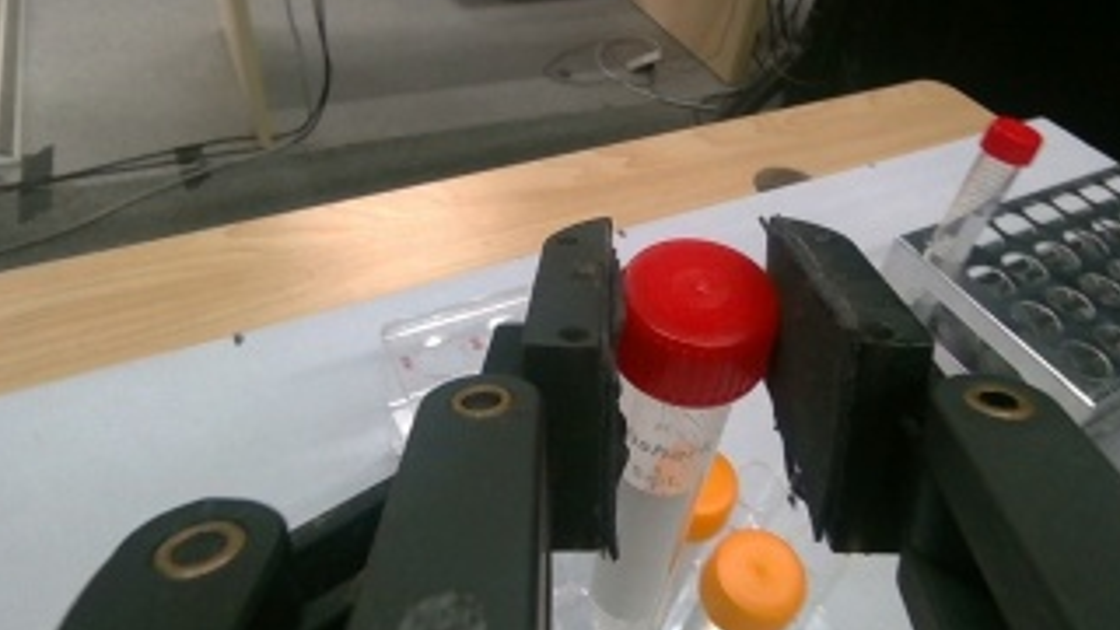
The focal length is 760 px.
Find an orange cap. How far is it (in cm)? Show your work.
Pixel: (754, 579)
Opposite edges: (714, 622), (790, 546)
Size in the image = sqrt((790 - 714)**2 + (622 - 546)**2) = 107 px
True size ~ 2.3 cm
Depth = focal length * true size / size in the image = 760 * 2.3 / 107 = 16.3 cm
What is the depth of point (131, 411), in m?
0.299
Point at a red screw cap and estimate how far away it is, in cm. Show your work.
Pixel: (698, 292)
Opposite edges: (628, 322), (775, 322)
Size in the image = 775 - 628 = 147 px
True size ~ 1.9 cm
Depth = focal length * true size / size in the image = 760 * 1.9 / 147 = 9.8 cm
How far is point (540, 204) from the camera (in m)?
0.466
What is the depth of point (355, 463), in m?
0.296
